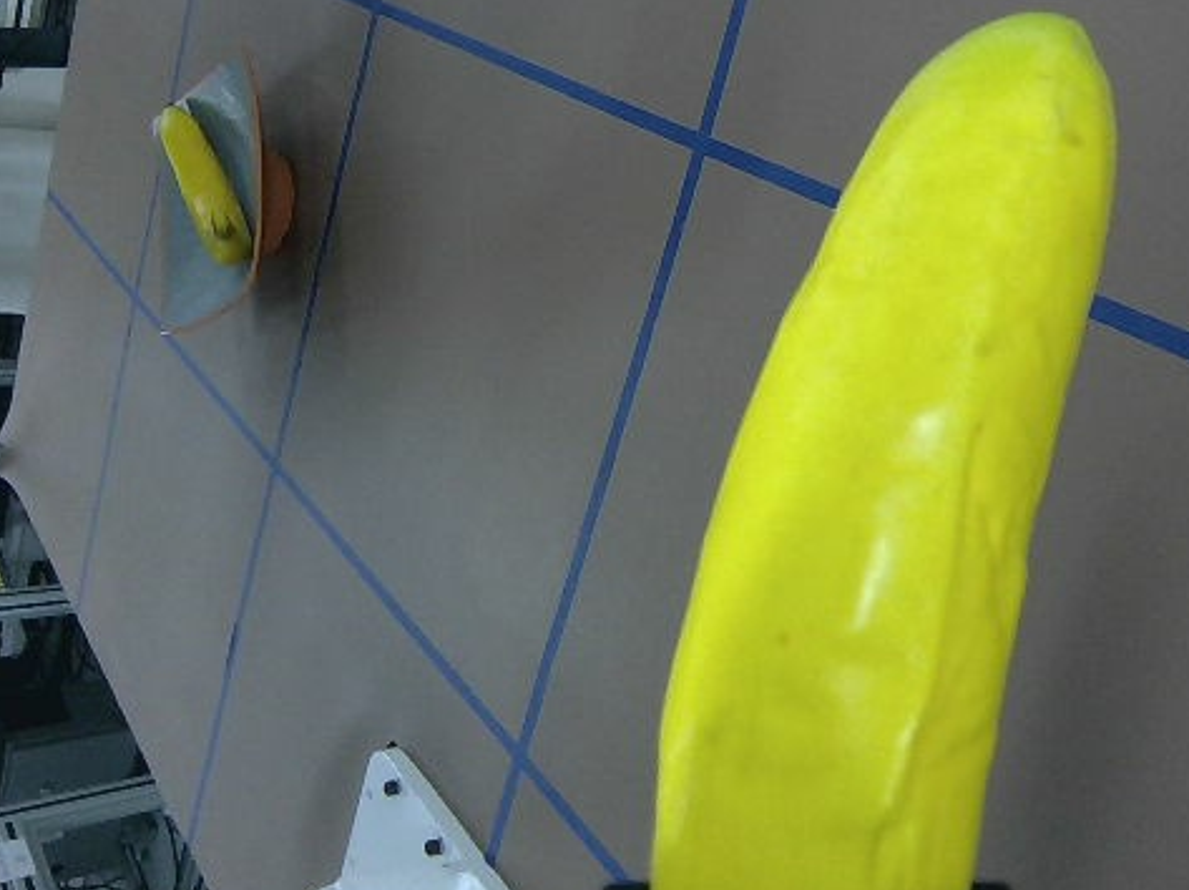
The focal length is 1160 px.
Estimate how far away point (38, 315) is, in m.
1.547
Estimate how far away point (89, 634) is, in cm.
134.6
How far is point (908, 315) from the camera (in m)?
0.140
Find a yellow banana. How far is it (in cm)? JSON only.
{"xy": [830, 725], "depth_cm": 12.4}
